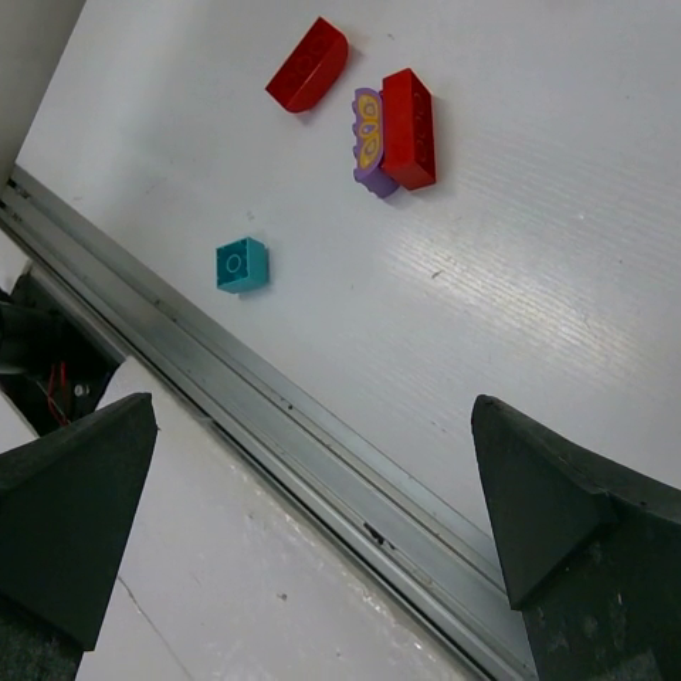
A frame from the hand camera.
Would choosing the small teal brick at (243, 273) be an error if the request was for whichever of the small teal brick at (243, 273) and the purple lego at (369, 105) is further right in the image?
A: no B: yes

B

If the arm slides the small teal brick at (243, 273) to the left in the image, does that move it away from or toward the purple lego at (369, 105)?
A: away from B: toward

A

